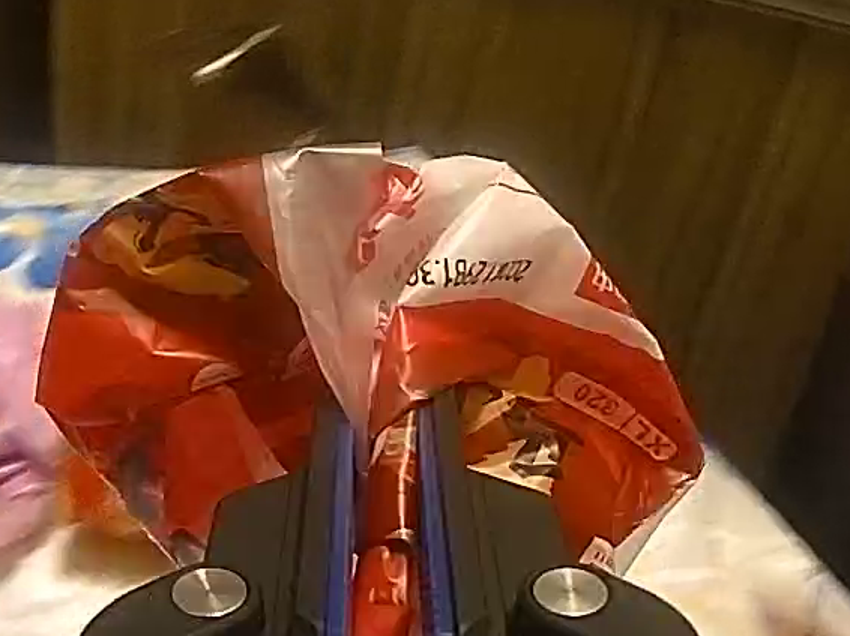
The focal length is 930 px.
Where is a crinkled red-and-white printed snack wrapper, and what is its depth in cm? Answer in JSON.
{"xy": [254, 287], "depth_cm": 12.9}
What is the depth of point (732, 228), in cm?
91.2
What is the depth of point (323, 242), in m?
0.123
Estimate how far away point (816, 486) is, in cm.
33.1
